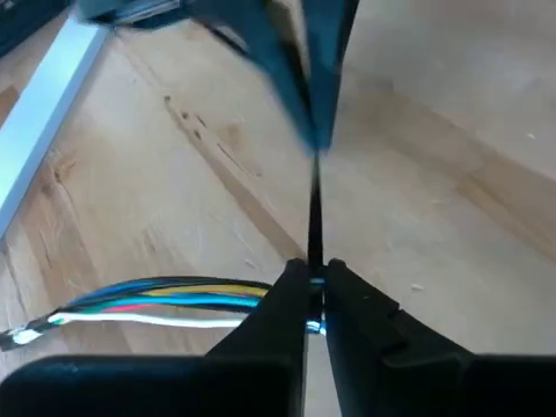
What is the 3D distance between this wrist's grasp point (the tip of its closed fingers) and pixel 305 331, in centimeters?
4.6

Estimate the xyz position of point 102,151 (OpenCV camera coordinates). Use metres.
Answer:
(-0.115, -0.038, 0.247)

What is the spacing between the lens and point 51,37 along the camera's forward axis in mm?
358

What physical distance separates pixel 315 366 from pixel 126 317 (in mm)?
94

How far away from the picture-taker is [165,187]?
212mm

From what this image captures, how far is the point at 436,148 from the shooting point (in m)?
0.167

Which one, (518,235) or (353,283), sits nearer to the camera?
(353,283)

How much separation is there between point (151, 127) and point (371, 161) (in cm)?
14.5

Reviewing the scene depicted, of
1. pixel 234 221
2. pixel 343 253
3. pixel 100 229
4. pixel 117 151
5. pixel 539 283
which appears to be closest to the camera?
pixel 539 283

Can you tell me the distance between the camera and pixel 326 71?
0.546ft

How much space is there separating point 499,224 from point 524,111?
5.6 cm

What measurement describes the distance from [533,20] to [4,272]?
320 millimetres

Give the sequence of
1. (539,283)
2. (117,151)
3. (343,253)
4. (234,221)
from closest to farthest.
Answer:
(539,283), (343,253), (234,221), (117,151)

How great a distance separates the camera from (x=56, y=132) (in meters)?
0.276

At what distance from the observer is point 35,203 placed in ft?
0.802

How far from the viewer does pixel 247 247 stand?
17.5 cm

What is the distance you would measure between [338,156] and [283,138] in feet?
0.113

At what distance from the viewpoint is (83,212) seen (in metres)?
0.224

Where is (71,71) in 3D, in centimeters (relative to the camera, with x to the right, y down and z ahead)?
(-16.3, -10.9, 29.8)

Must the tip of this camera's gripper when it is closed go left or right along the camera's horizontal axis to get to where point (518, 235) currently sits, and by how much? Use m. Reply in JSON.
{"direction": "right", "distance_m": 0.078}

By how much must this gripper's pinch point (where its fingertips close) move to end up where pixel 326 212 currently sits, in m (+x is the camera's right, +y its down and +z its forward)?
(0.010, -0.018, 0.061)

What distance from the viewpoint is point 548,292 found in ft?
0.413

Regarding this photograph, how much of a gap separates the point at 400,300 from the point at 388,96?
0.105m

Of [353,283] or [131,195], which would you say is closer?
[353,283]

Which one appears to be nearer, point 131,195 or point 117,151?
point 131,195

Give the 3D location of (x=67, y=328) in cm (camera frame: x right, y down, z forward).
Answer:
(-10.5, 6.0, 18.6)

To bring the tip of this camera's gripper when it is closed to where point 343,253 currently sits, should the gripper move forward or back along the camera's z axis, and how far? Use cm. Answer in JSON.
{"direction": "forward", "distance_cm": 4.9}
